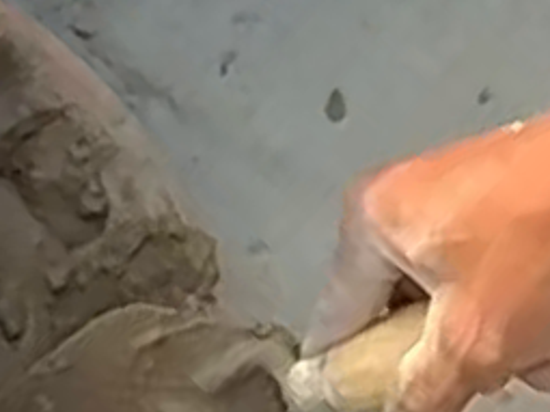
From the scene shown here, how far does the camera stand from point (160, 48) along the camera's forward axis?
2.423 feet

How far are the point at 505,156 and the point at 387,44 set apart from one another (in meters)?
0.33

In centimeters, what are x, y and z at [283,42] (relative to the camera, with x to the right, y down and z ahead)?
(0.4, -8.5, 74.6)

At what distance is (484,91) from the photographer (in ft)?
2.44

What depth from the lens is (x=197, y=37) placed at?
742mm

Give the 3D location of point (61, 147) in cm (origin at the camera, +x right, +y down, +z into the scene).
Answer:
(-9.8, -2.7, 65.4)

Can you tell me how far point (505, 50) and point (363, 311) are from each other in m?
0.31

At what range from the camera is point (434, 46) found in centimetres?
74.9

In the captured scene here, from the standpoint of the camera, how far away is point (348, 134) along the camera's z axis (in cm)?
73.5

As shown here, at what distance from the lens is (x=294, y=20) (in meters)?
0.75

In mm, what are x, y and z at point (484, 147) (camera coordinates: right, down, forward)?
(63, -18, 437)

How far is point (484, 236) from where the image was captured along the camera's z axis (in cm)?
42.2

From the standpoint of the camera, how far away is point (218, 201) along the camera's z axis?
733 millimetres

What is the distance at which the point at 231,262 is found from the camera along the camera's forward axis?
73.0 cm
